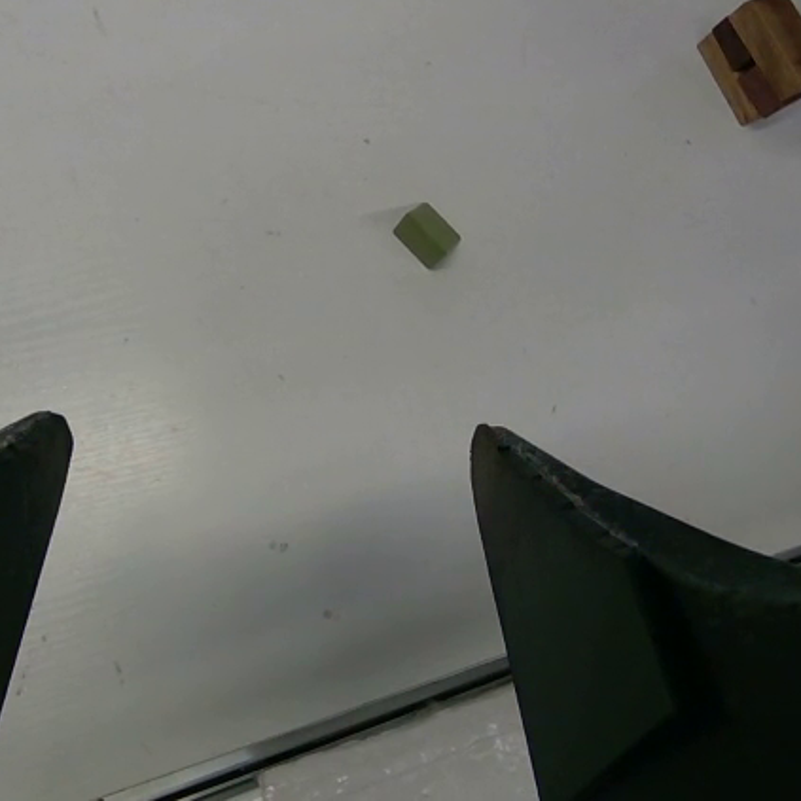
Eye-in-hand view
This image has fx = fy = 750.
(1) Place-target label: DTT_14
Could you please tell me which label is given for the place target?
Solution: The place target's label is DTT_14.
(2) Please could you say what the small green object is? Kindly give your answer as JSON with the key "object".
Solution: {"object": "block"}
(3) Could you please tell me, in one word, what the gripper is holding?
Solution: Nothing
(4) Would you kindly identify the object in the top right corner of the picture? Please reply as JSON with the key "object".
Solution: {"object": "wooden block puzzle-like piece in light and dark brown"}
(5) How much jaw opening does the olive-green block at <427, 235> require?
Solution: 32mm.
